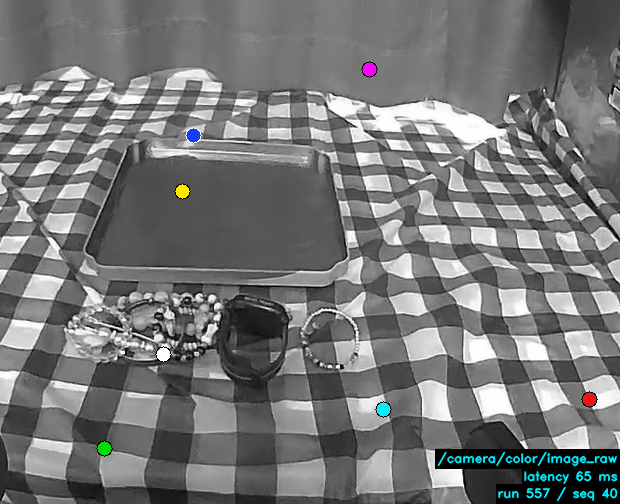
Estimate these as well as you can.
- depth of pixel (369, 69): 770 millimetres
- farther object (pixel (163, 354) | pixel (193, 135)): pixel (193, 135)
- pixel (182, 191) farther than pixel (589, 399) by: 186 millimetres
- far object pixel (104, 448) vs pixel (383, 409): pixel (383, 409)
